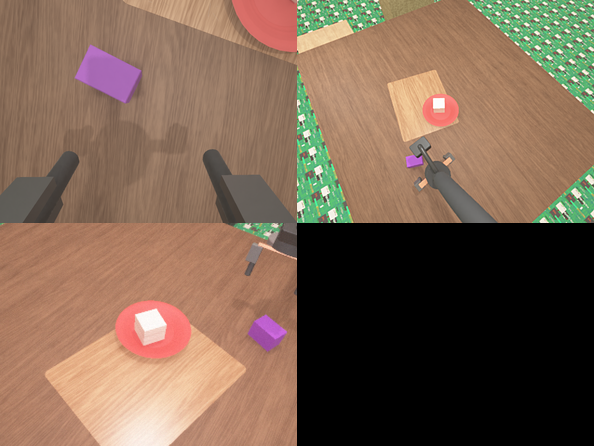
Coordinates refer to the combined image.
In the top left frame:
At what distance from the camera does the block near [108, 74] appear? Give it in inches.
7.3 inches
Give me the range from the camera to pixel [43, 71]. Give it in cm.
22.8 centimeters
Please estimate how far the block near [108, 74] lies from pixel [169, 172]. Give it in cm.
16.0 centimeters
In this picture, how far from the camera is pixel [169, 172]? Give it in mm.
243 millimeters
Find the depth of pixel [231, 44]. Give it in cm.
23.1 centimeters
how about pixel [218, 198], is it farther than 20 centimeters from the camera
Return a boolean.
False
